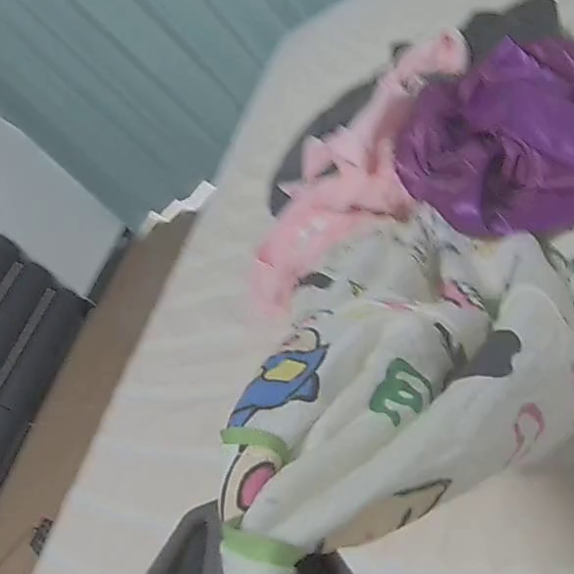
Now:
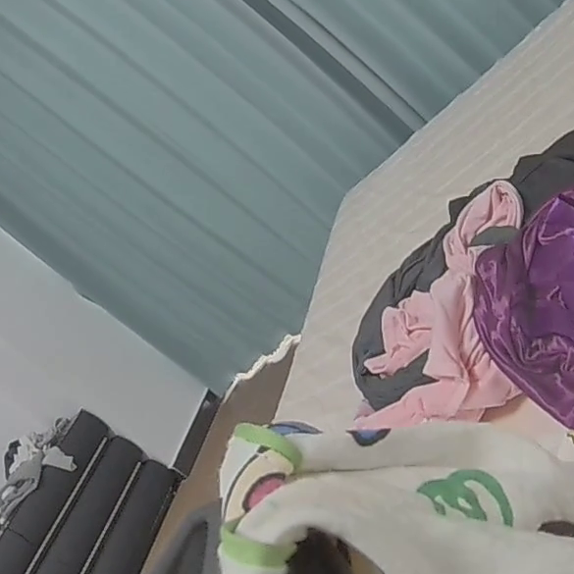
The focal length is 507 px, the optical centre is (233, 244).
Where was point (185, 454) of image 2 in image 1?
[98, 286]
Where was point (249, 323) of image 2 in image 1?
[167, 162]
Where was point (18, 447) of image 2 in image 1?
out of view
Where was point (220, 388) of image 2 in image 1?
[135, 224]
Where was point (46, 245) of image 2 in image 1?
out of view
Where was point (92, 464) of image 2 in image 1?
[5, 287]
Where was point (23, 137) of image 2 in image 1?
out of view
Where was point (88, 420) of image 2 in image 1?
[2, 243]
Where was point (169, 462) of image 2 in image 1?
[81, 292]
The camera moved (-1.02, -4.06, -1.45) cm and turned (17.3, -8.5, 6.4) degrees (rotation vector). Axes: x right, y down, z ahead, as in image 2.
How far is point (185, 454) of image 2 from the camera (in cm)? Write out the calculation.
Same point in image 1: (98, 286)
Lens distortion: too large to triangulate
Depth by eye ≈ 217.4 cm
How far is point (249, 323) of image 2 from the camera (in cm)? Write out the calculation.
Same point in image 1: (167, 162)
Lens distortion: small
Without the rotation = (167, 162) rotated by (-17.3, 8.5, -6.4) degrees = (243, 320)
Shift in x = 243 - 249 = -6 px, too small to triangulate
Depth by eye ≈ 216.1 cm
